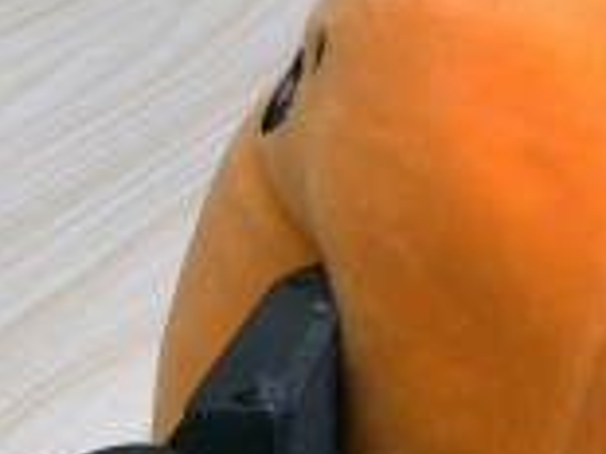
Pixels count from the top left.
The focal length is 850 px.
depth of pixel (600, 64) (inches): 2.9
nearer of pixel (119, 37) and pixel (467, 342): pixel (467, 342)
pixel (467, 342) distance from pixel (314, 217) (inches): 0.8
pixel (119, 299)-pixel (463, 295) closer to camera: pixel (463, 295)
